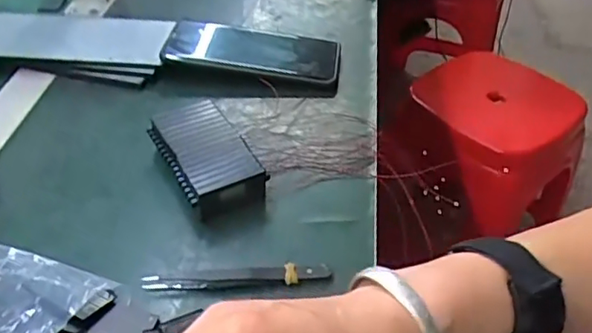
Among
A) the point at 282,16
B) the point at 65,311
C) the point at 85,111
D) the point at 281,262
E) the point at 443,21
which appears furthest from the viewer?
the point at 443,21

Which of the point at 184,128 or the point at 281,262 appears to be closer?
the point at 281,262

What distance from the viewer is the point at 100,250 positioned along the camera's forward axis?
1.258ft

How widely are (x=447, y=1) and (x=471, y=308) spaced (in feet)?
4.311

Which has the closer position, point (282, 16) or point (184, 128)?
point (184, 128)

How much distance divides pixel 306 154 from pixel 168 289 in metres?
0.155

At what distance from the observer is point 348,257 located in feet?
1.227

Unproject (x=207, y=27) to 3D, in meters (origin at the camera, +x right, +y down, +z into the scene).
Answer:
(-0.085, -0.134, 0.553)

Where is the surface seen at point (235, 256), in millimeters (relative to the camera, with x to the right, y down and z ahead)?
(-40, 59, 379)

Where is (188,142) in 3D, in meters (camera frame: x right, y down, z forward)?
(-0.080, -0.018, 0.423)

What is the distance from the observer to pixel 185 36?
1.771 feet

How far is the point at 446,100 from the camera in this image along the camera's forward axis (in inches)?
40.10

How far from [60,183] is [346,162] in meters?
0.216

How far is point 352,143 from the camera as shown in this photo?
1.498 ft

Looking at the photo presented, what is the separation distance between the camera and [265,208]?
1.348ft

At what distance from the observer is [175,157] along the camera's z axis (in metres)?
0.415

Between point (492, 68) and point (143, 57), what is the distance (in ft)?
2.408

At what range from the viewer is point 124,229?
0.398 m

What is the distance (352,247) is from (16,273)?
20.7 centimetres

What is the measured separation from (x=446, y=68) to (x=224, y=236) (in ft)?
2.643

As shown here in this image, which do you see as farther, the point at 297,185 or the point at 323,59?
the point at 323,59

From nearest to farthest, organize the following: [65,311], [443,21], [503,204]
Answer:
[65,311] → [503,204] → [443,21]

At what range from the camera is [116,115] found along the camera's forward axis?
48.4 cm
